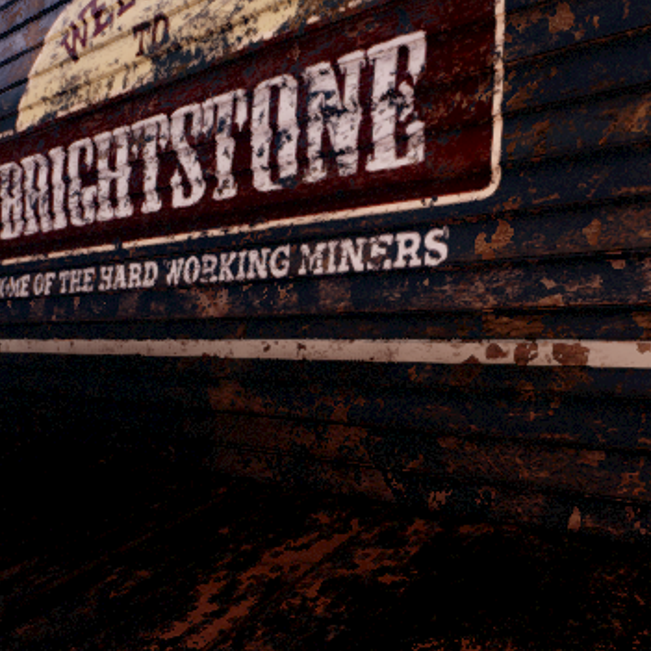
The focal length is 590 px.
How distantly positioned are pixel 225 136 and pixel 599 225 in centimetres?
237

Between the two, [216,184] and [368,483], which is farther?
[216,184]

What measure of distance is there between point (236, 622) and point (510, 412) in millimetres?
1411

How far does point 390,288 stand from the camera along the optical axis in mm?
3022

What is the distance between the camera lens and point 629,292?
2.24 metres

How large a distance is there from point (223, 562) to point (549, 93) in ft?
8.05

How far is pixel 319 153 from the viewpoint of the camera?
3357mm

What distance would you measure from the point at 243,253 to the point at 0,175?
122 inches

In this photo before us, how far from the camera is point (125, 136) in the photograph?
4578 millimetres

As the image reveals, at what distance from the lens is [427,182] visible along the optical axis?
292 cm

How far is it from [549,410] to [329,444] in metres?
1.27

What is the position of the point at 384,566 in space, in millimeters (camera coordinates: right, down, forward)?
(249, 1005, 2350)

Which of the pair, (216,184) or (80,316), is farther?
(80,316)

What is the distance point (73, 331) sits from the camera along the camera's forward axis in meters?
4.98

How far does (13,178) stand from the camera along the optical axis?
5.60 meters

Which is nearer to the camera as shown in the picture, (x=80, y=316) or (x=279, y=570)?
(x=279, y=570)

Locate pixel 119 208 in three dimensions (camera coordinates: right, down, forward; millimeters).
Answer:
(-1389, -776, 4597)

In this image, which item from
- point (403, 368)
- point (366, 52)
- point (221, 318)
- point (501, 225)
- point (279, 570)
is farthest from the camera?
point (221, 318)

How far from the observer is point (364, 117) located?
10.5 ft

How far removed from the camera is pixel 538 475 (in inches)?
95.4

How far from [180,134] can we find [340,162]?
1.35 meters

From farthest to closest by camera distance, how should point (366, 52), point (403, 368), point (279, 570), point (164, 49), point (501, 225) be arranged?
point (164, 49) > point (366, 52) > point (403, 368) > point (501, 225) > point (279, 570)

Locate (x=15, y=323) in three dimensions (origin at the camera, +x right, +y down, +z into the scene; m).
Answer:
(-2.55, 0.04, 5.55)
